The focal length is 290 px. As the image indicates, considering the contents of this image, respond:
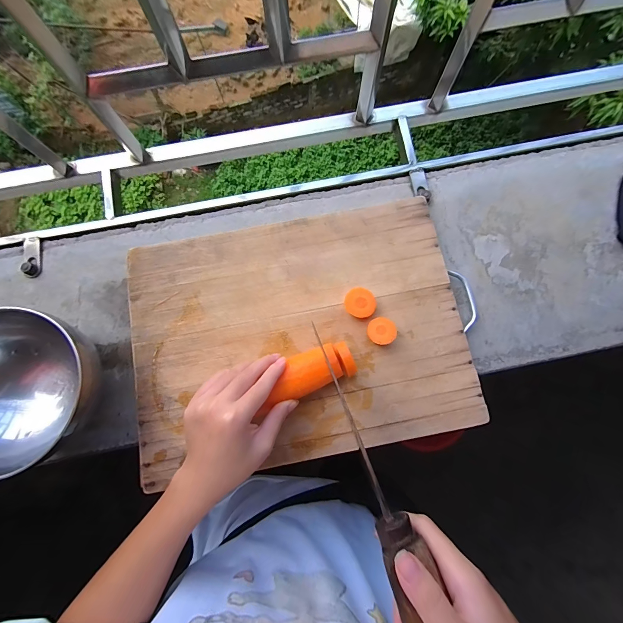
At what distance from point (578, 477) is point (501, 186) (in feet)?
5.210

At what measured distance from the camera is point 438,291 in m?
0.346

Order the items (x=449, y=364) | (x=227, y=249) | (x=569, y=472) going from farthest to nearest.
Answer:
(x=569, y=472)
(x=227, y=249)
(x=449, y=364)

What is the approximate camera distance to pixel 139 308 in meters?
0.349

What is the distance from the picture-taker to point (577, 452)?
52.61 inches

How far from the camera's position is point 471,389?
0.324 metres

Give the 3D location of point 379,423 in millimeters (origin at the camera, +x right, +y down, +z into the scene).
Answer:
(74, 121, 319)

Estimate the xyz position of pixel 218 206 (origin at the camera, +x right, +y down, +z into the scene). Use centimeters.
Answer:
(-12.7, -14.4, 39.9)

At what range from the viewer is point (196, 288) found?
35.5cm

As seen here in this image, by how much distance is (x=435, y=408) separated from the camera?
0.320 m

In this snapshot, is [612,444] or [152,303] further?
[612,444]

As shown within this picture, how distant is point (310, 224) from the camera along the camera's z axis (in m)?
0.365

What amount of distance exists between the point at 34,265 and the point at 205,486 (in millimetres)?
369

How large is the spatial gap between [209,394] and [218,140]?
0.365m

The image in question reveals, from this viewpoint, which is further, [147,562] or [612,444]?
[612,444]

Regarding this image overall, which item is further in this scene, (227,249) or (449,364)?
(227,249)

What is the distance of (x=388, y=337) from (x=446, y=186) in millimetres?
231

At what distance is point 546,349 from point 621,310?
10.8 cm

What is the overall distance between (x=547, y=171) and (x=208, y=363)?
0.505m

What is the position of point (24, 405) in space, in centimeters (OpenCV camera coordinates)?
(-29.5, 9.6, 30.1)

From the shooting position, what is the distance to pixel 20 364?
328 millimetres

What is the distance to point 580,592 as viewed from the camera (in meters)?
1.157

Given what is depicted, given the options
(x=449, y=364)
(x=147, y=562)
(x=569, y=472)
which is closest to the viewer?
(x=147, y=562)
